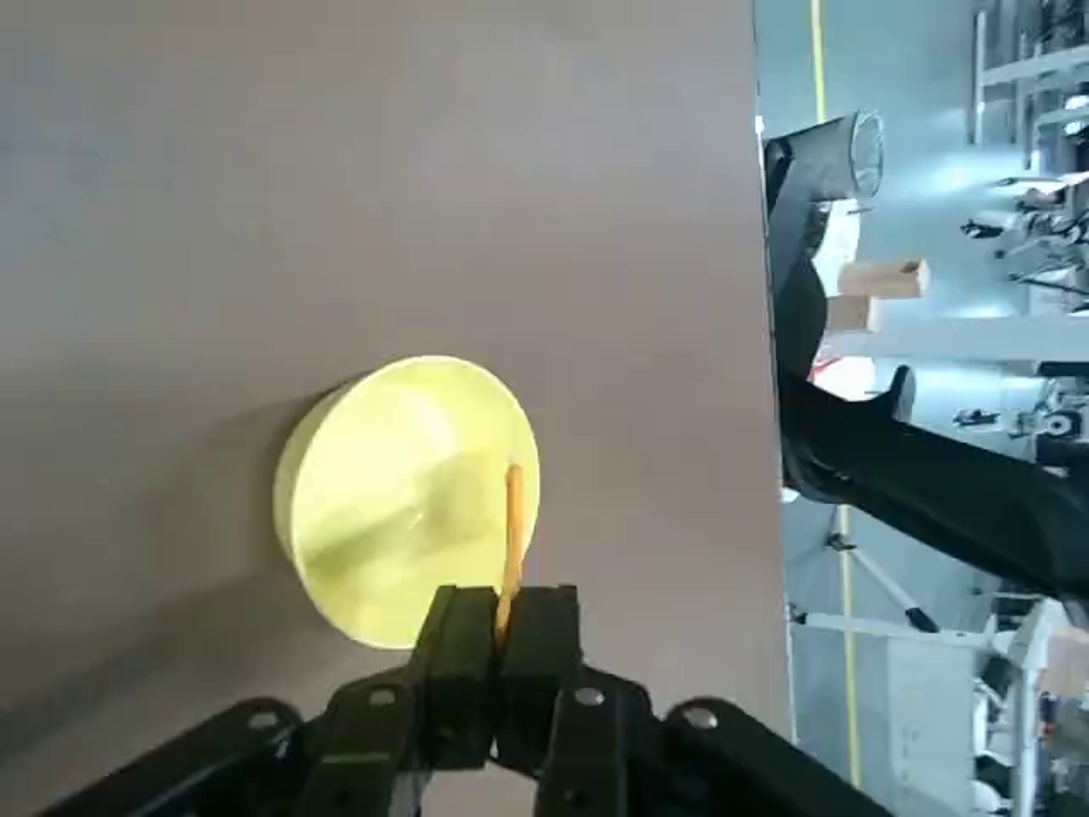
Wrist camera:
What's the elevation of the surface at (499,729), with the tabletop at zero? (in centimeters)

17.8 cm

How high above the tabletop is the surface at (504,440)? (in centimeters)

3.4 cm

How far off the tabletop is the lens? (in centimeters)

26.2 cm

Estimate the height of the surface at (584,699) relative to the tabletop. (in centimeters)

19.7 cm

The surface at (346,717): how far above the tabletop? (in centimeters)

17.7 cm

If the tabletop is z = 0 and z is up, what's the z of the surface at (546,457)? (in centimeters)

0.0 cm

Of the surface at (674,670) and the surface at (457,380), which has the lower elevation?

the surface at (674,670)

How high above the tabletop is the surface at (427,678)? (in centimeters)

17.3 cm

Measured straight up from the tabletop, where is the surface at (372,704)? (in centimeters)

17.6 cm

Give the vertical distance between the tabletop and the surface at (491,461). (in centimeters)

2.5 cm

